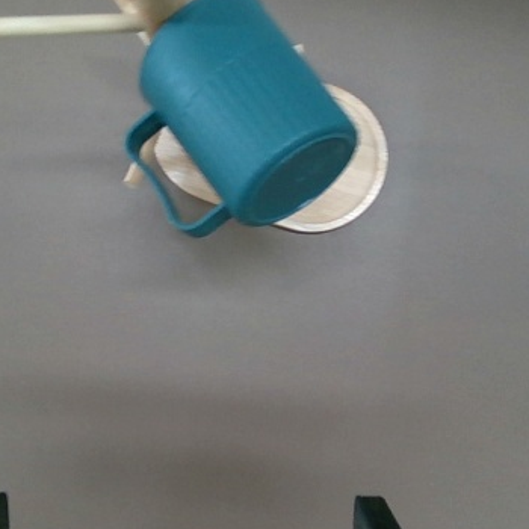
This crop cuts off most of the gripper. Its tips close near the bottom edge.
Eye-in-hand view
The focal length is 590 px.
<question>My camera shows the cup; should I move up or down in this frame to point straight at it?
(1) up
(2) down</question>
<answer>1</answer>
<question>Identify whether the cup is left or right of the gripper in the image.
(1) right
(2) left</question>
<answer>1</answer>
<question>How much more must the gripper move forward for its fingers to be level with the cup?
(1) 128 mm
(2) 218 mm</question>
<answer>1</answer>
